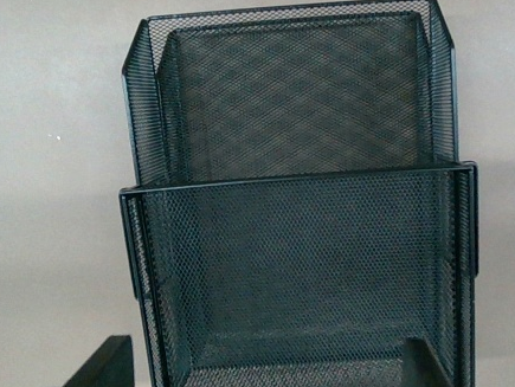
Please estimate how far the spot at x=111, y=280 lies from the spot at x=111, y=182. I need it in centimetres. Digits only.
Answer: 10.9
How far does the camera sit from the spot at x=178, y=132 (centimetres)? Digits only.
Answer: 46.2
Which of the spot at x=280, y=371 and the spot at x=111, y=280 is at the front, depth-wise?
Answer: spot at x=280, y=371
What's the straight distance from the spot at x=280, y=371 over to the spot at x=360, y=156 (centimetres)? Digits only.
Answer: 22.2
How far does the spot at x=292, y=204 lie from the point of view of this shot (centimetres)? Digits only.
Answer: 47.2
